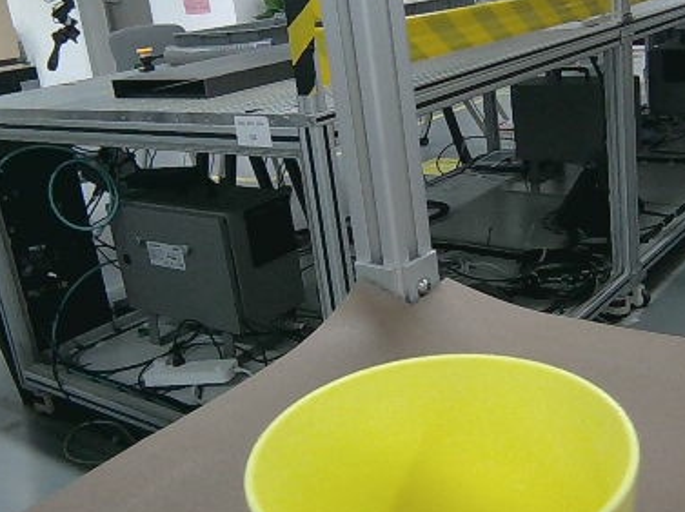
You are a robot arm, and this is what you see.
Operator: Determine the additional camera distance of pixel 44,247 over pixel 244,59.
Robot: 0.37 metres
